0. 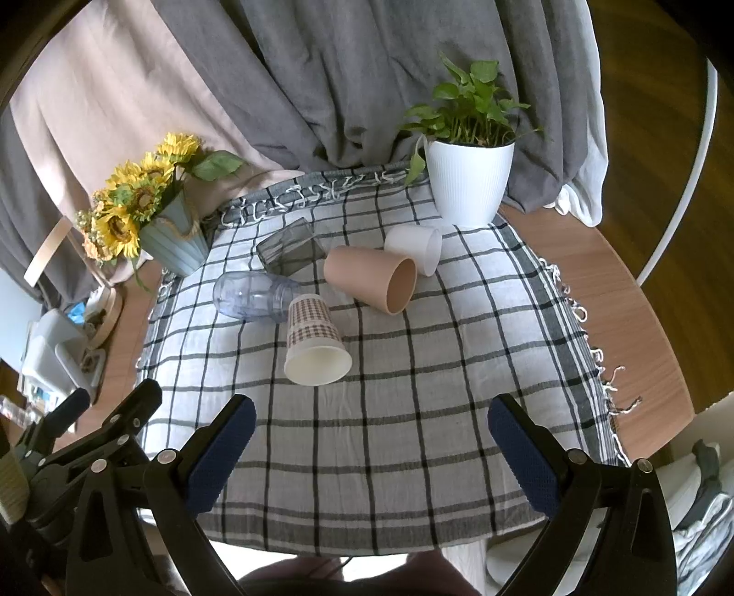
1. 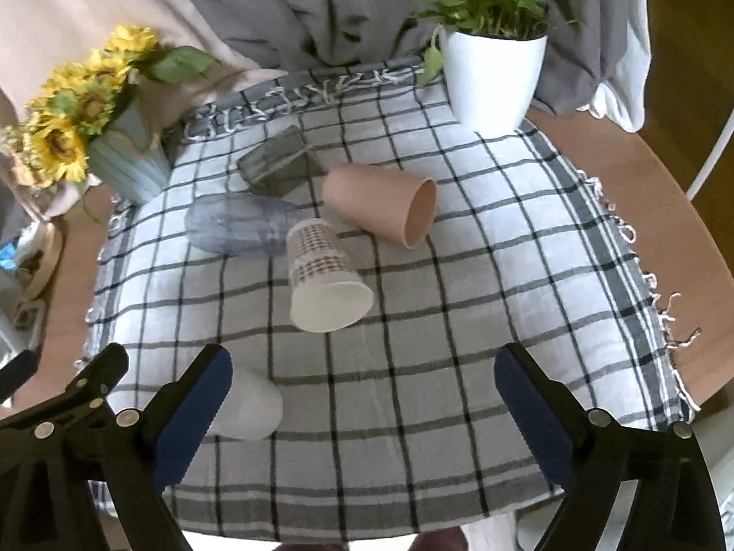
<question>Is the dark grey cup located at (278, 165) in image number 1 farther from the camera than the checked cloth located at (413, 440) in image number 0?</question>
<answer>yes</answer>
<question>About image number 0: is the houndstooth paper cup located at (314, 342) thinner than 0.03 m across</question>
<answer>no</answer>
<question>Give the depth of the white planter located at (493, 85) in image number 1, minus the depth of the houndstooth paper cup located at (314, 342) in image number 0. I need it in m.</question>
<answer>0.080 m</answer>
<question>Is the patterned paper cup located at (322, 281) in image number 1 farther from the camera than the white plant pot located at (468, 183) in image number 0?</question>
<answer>no</answer>
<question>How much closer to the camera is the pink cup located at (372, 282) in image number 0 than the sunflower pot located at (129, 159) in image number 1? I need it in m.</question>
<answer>0.088 m</answer>
